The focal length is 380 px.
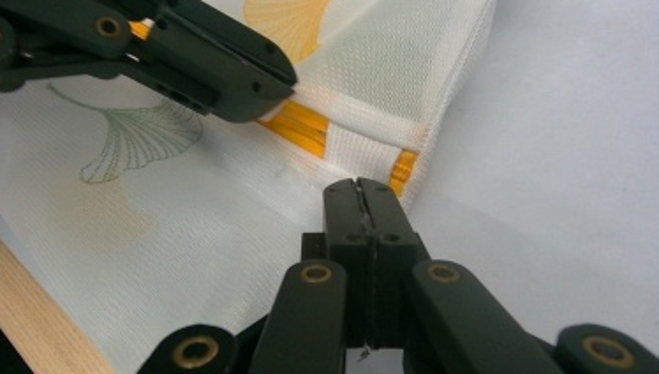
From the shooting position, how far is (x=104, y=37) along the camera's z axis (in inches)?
3.34

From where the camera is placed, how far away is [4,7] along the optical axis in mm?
75

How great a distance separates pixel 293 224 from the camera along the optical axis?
115mm

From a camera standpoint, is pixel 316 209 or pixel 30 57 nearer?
pixel 30 57

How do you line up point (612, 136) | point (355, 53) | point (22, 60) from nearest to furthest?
point (22, 60) < point (612, 136) < point (355, 53)

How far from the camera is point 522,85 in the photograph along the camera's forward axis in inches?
4.49

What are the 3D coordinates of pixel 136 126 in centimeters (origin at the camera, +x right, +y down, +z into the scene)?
(-7.4, -2.3, 14.6)

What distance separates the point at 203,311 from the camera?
0.381ft

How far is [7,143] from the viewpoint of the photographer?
0.535ft

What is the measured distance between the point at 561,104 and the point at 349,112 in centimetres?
6.0

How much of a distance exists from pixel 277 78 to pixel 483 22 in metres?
0.07

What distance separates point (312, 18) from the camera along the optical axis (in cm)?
14.0

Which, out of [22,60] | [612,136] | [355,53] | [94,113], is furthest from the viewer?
[94,113]

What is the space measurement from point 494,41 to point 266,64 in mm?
71

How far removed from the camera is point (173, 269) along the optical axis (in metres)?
0.12

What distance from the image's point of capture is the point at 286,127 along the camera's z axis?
0.12 meters

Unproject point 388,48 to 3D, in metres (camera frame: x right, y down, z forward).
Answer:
(0.019, -0.045, 0.125)

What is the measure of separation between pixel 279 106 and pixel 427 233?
5.7cm

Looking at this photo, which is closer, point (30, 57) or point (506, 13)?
point (30, 57)

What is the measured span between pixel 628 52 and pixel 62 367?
8.83 inches

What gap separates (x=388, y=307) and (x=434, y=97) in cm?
7.1

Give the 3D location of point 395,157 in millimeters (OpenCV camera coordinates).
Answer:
(18, -8, 107)

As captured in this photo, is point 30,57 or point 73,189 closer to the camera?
point 30,57
